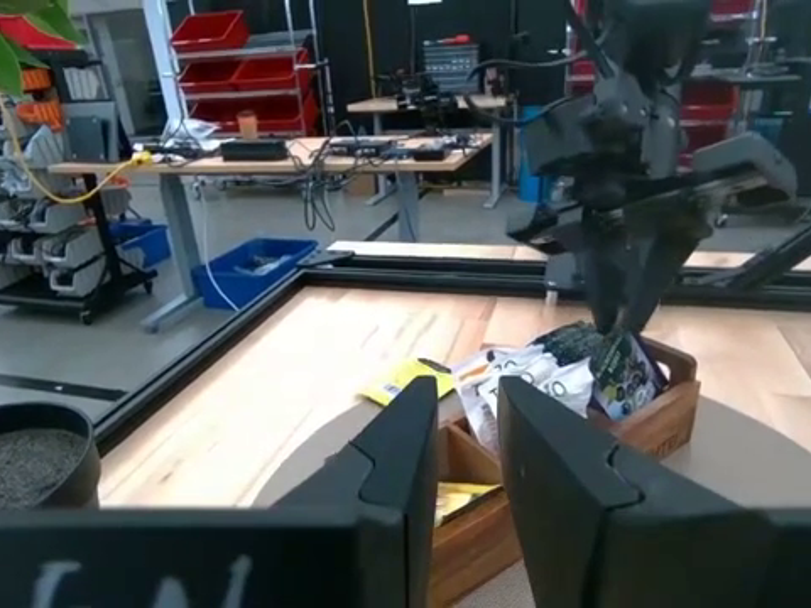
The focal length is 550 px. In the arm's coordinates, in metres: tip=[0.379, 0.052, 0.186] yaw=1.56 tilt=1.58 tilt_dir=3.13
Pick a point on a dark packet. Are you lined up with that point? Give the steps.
Dark packet: pixel (629, 365)
Where the gripper would land if lowered straight down: below the image
Gap right in the image: about 0.117 m
Gap up in the image: about 0.212 m
Image right, in the arm's axes = (cos(yaw), sin(yaw)) = (cos(1.56), sin(1.56)) = (0.011, 1.000)
Image up, in the arm's axes = (-sin(yaw), cos(yaw)) = (-1.000, 0.011)
Move = gap right * image right + gap up * image up = 0.117 * (0.011, 1.000) + 0.212 * (-1.000, 0.011) = (-0.211, 0.119) m
New position = tip + move = (0.379, 0.052) + (-0.211, 0.119) = (0.168, 0.171) m
Length of the move = sqrt((-0.211)^2 + 0.119^2) = 0.242 m
Lined up (within 0.02 m)? 0.242 >= 0.02, so no
